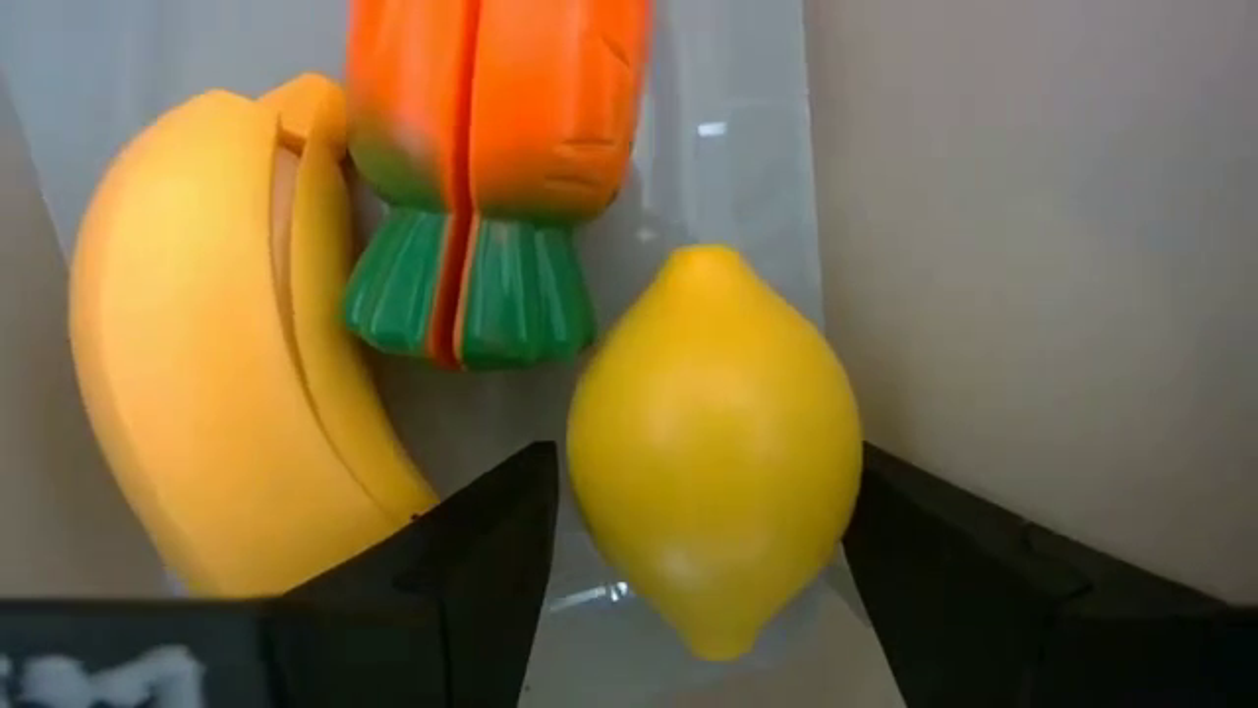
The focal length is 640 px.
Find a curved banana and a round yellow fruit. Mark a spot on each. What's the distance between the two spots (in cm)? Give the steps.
Curved banana: pixel (219, 374), depth: about 7.1 cm
Round yellow fruit: pixel (718, 463), depth: about 7.5 cm
Difference in the image plane: about 5.8 cm
Depth difference = 7.5 - 7.1 = 0.4 cm
Total distance = sqrt(difference in the image plane^2 + depth difference^2) = sqrt(5.8^2 + 0.4^2) = 5.8 cm
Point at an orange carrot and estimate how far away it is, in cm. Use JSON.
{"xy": [502, 118], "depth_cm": 7.0}
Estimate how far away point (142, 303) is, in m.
0.069
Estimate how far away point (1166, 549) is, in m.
0.127
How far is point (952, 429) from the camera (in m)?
0.120
